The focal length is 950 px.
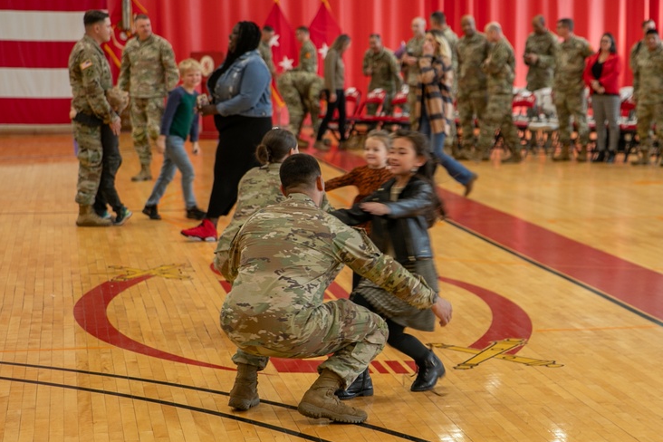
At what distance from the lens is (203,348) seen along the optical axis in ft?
15.7

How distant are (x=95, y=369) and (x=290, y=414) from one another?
1.07 meters

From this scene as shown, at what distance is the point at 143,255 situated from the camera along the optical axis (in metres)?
6.88

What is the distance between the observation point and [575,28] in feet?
60.9

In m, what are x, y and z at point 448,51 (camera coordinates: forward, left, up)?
(10.63, -1.31, 1.90)

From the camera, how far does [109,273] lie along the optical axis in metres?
6.33

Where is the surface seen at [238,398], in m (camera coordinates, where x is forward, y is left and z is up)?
(3.86, 0.38, -0.72)

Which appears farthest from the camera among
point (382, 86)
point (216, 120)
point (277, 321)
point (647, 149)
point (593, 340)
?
point (382, 86)

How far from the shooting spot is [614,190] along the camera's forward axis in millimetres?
10135

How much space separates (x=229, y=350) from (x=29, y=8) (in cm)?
1294

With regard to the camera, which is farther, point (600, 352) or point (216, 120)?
point (216, 120)

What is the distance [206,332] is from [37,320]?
3.21 feet

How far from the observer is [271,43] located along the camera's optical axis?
50.5 ft

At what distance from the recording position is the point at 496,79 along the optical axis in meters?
12.3

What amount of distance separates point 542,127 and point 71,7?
8.32 metres

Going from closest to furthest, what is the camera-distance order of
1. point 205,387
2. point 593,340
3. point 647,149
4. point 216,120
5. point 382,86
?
1. point 205,387
2. point 593,340
3. point 216,120
4. point 647,149
5. point 382,86

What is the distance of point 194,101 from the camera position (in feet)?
27.3

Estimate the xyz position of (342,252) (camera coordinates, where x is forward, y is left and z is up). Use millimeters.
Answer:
(3501, -42, -115)

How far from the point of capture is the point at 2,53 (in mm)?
16132

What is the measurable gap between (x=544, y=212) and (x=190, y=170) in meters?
3.28

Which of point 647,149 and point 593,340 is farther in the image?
point 647,149

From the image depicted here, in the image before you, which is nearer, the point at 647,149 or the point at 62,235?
the point at 62,235

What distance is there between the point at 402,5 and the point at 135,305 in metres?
13.4
